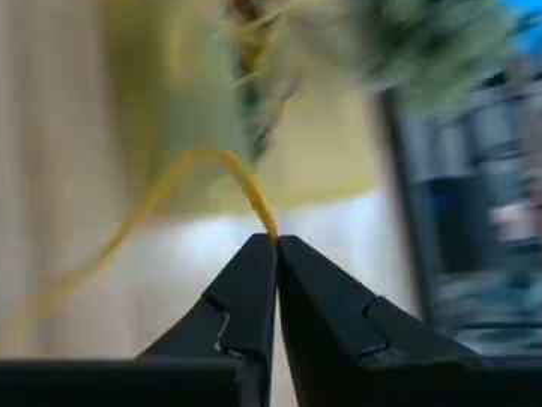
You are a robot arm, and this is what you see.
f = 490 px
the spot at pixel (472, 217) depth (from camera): 258.6 centimetres
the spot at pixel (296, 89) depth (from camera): 26.2 centimetres
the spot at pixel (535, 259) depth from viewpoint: 307.7 centimetres
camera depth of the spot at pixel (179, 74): 18.6 centimetres
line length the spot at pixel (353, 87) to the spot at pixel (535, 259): 322.7 centimetres
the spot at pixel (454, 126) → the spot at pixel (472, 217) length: 83.4 centimetres
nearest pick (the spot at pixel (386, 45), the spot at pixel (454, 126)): the spot at pixel (386, 45)
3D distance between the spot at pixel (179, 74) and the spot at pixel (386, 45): 19.7 centimetres
